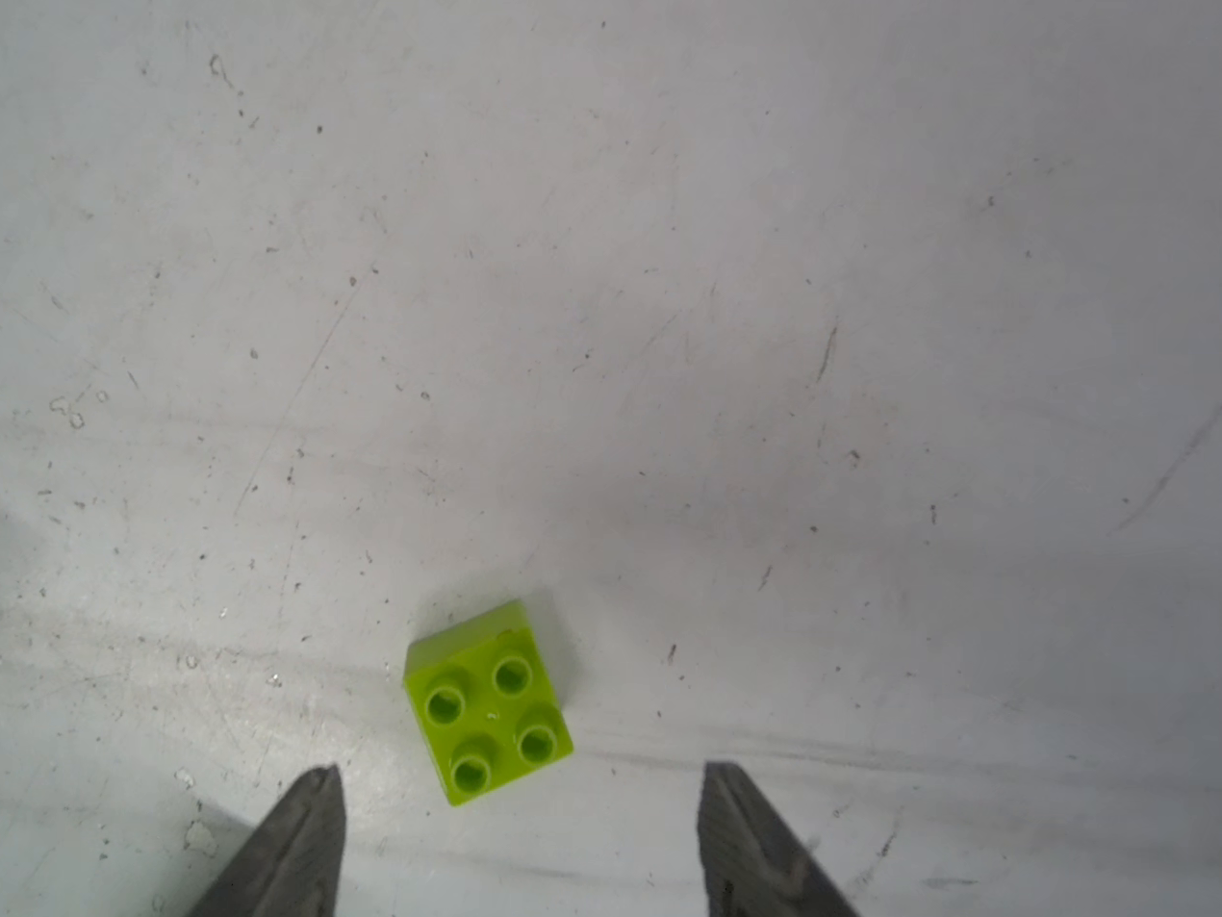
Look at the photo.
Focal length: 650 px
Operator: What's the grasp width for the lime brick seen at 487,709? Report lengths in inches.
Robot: 1.2 in
